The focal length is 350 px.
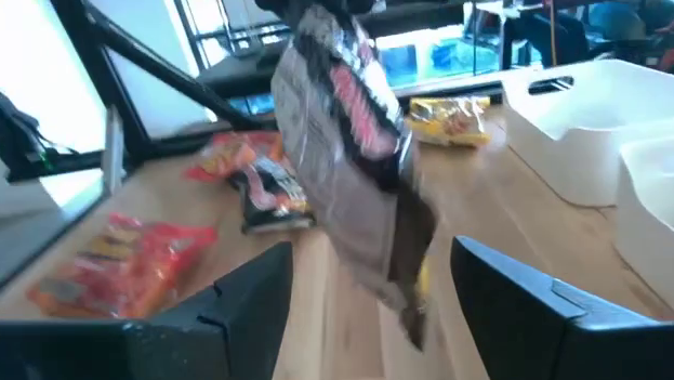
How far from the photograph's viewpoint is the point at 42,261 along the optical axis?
1.382 ft

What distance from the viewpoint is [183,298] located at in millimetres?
322

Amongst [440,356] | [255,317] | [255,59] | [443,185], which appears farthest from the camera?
[255,59]

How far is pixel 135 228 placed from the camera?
369 millimetres

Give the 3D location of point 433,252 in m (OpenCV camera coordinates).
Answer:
(0.087, 0.057, 0.316)

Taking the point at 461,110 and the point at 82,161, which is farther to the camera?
the point at 82,161

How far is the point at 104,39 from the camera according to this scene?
0.546 metres

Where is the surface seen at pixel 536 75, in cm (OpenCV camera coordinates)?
(25.6, -14.8, 44.6)

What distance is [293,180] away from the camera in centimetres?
39.9

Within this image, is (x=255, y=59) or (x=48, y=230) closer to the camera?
(x=48, y=230)

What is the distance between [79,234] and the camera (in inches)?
18.29

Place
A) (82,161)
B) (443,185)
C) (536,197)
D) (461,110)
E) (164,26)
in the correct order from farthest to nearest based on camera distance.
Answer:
(164,26) > (82,161) > (461,110) > (443,185) > (536,197)

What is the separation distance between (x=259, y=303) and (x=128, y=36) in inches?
25.72

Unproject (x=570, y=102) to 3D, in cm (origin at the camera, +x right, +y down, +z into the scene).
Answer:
(30.6, -11.5, 45.2)

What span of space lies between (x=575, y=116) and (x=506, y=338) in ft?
1.606

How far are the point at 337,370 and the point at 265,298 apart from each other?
18.5 cm

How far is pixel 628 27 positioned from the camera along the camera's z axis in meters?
2.449

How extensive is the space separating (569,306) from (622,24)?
338.1 centimetres

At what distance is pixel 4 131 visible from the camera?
0.651 m

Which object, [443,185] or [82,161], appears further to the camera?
[82,161]

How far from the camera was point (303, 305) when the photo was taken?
288mm

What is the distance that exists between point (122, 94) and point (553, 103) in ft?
2.178

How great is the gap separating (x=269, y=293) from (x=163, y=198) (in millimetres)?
491
